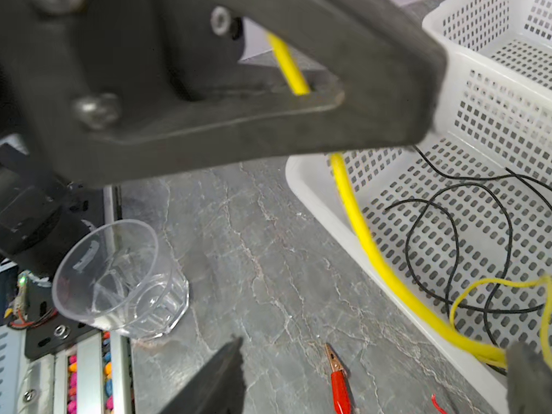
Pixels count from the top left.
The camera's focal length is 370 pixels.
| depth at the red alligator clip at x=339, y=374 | 14 inches |
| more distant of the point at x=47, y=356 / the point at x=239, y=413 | The point at x=47, y=356 |
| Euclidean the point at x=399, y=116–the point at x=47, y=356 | 18 inches |
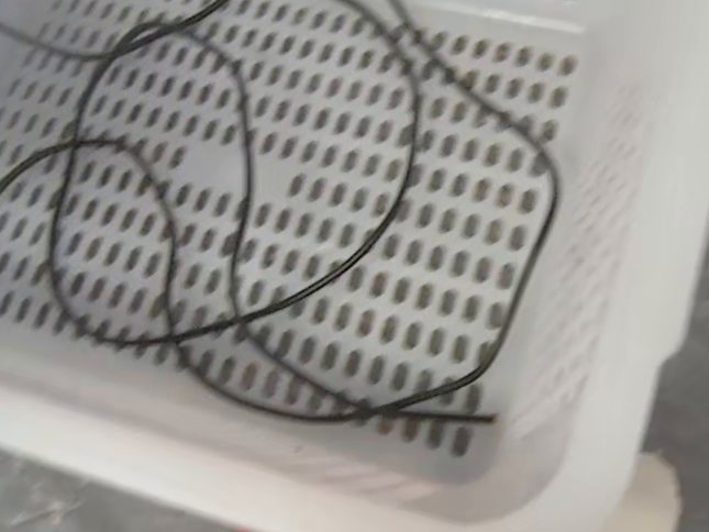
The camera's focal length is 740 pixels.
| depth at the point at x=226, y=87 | 14 inches |
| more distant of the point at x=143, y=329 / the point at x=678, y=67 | The point at x=143, y=329 |
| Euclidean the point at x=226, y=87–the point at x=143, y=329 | 4 inches |
